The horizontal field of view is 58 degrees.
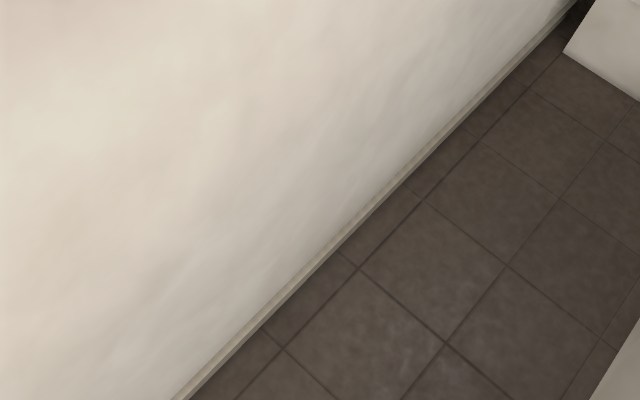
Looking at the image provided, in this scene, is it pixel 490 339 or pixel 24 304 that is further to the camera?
pixel 490 339

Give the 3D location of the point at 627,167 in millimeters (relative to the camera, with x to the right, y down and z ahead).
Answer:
(1457, -154, 2753)

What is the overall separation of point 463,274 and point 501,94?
1.02 m

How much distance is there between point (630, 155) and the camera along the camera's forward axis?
9.150ft

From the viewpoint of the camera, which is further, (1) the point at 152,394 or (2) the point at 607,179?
(2) the point at 607,179

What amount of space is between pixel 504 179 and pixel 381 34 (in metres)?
1.52

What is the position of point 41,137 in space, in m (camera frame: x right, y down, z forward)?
(-0.337, -0.076, 0.703)

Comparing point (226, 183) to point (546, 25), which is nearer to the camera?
point (226, 183)

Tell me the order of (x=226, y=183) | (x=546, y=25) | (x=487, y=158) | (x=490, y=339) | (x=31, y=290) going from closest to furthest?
(x=31, y=290) < (x=226, y=183) < (x=490, y=339) < (x=487, y=158) < (x=546, y=25)

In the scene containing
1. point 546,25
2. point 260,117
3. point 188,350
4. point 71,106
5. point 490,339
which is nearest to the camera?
point 71,106

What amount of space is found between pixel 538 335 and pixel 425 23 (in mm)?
1403

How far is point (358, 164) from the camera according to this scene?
6.338 ft

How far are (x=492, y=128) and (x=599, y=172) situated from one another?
532 mm

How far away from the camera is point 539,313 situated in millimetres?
2359

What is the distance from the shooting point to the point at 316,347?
2.21 meters

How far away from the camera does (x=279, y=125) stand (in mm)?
1228

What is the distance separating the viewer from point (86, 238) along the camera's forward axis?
0.93m

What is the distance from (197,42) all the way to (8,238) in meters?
0.37

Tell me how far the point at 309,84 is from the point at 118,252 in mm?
507

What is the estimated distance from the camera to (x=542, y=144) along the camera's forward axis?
9.097 ft

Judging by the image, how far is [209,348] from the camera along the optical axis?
1.97 m

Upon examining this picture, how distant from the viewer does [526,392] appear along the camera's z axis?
2201 millimetres

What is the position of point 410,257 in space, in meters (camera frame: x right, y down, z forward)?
(0.378, 0.240, 2.427)
